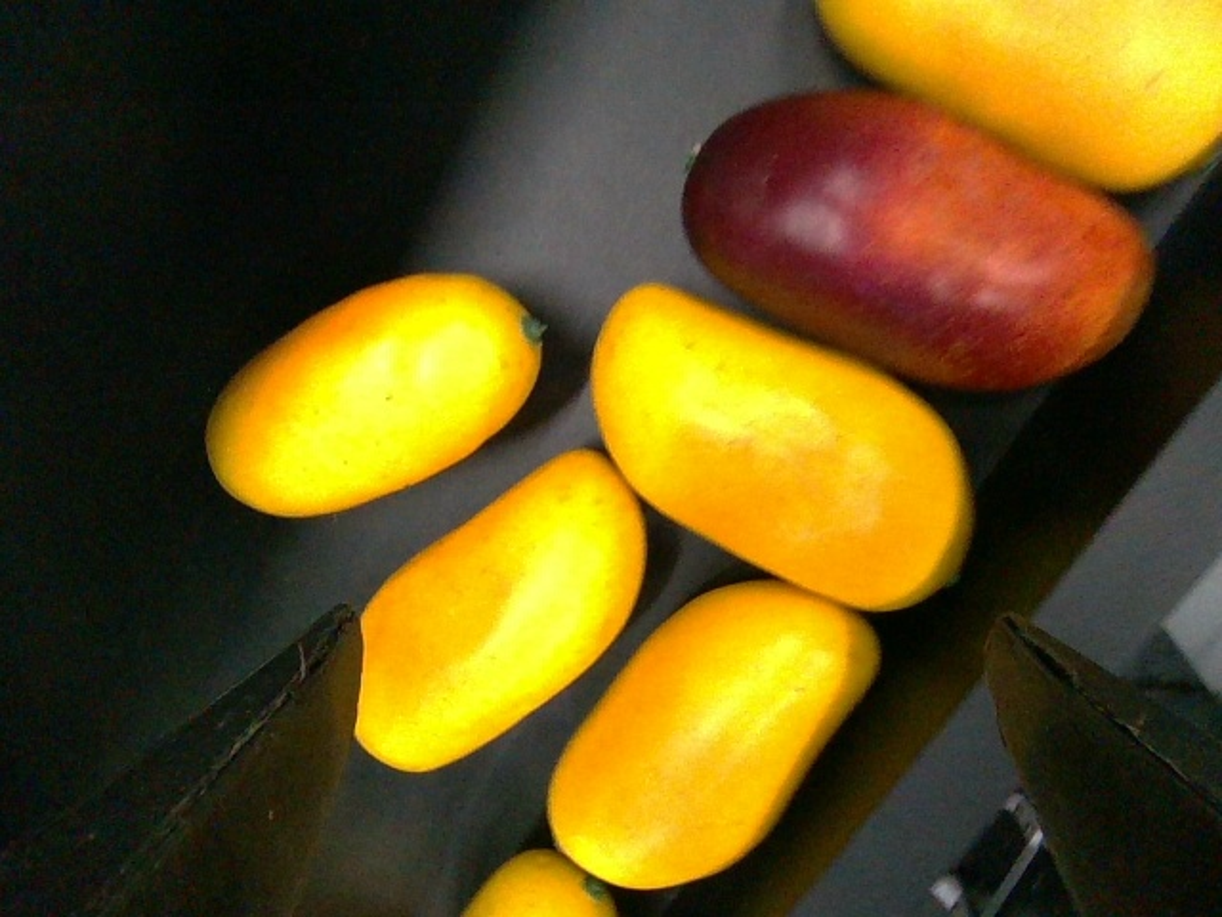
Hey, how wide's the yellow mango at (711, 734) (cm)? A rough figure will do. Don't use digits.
six centimetres
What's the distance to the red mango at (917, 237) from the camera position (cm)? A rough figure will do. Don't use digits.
seventeen centimetres
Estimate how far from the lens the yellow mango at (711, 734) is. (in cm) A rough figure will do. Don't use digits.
twenty-two centimetres
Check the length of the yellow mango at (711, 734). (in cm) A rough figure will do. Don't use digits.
eleven centimetres
